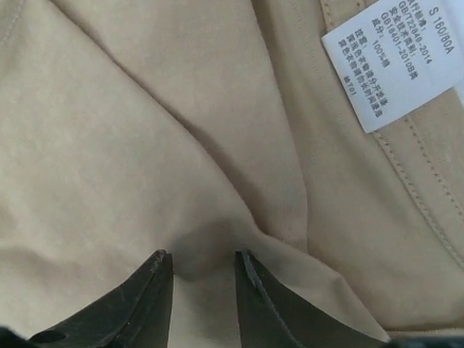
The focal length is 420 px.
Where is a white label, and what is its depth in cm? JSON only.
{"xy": [396, 56], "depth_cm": 11.8}
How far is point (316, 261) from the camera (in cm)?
14.1
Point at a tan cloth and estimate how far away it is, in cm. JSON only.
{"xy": [76, 111], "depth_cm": 14.3}
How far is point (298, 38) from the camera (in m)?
0.121
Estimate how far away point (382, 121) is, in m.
0.126
